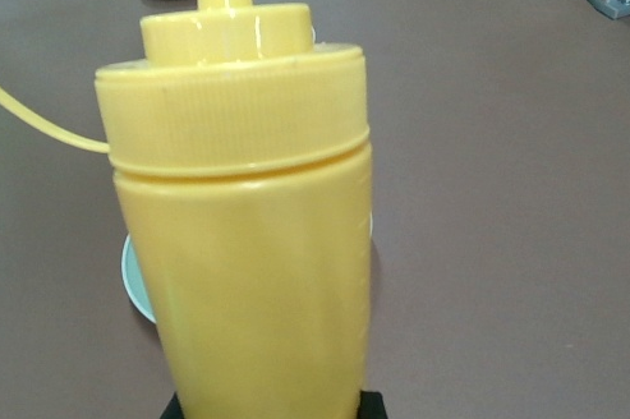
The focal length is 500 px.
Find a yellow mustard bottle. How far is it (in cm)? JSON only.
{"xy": [237, 128], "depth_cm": 7.6}
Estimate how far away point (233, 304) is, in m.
0.086
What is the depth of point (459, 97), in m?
0.507
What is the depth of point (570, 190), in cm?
40.2
